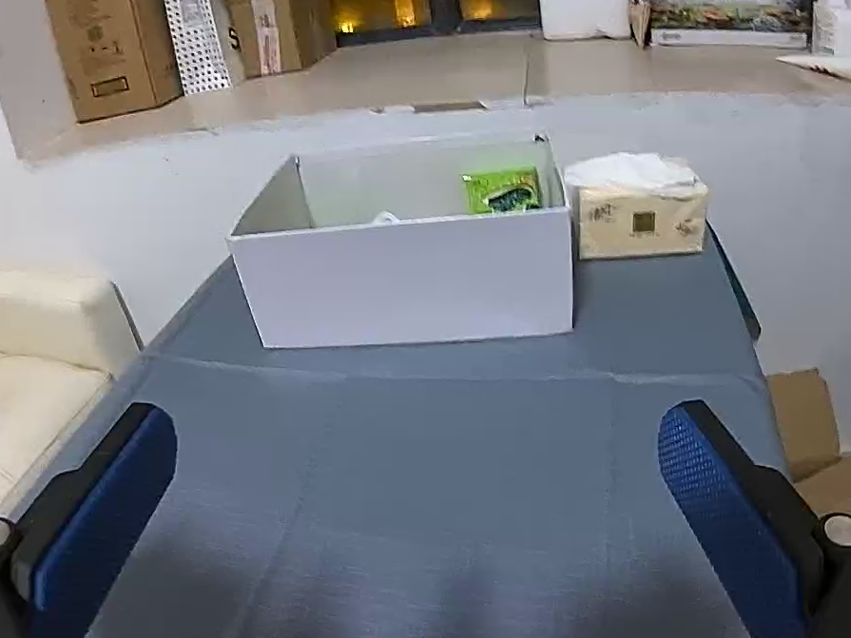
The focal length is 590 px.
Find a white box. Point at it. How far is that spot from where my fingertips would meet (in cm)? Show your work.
Where the fingertips would meet: pixel (416, 401), depth ≈ 12.9 cm
White box: pixel (414, 282), depth ≈ 48.1 cm
Ahead = object depth - fingertip depth = 48.1 - 12.9 = 35.2 cm
Right of the fingertips ≈ 0.1 cm
Down from the fingertips ≈ -0.2 cm
Total distance = √(ahead² + right² + down²) = √(35.2² + 0.1² + (-0.2)²) = 35.2 cm
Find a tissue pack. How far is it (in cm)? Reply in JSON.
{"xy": [642, 218], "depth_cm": 55.3}
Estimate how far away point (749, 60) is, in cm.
76.7
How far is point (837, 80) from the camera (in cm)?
65.0
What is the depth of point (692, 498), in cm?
9.4
